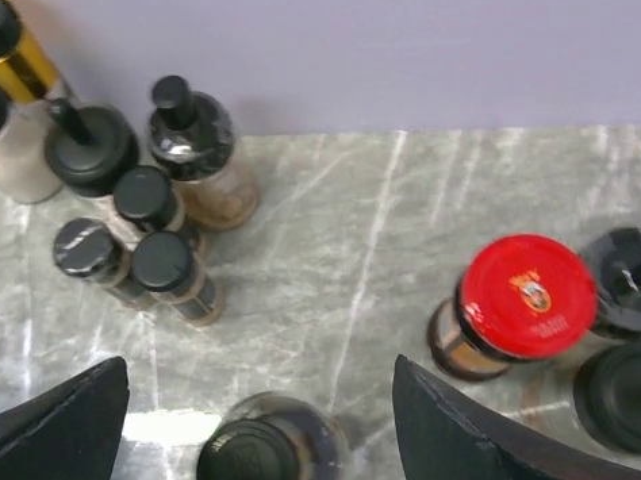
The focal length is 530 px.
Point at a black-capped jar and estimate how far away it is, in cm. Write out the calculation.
Pixel: (167, 267)
Endpoints: (159, 299), (199, 259)
Size in the image = sqrt((199 - 159)^2 + (299 - 259)^2) = 57 px
Actual size: about 3.7 cm
Depth = focal length * actual size / size in the image = 530 * 3.7 / 57 = 34.4 cm
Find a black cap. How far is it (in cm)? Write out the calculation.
Pixel: (248, 467)
Endpoints: (196, 474), (299, 474)
Size in the image = 299 - 196 = 103 px
Actual size: about 3.1 cm
Depth = focal length * actual size / size in the image = 530 * 3.1 / 103 = 16.0 cm
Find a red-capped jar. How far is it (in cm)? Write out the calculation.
Pixel: (522, 304)
Endpoints: (487, 246), (528, 360)
Size in the image = sqrt((528 - 487)^2 + (360 - 246)^2) = 121 px
Actual size: about 6.3 cm
Depth = focal length * actual size / size in the image = 530 * 6.3 / 121 = 27.6 cm
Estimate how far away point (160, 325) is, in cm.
43.3
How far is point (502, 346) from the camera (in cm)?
26.9
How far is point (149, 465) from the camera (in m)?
0.405
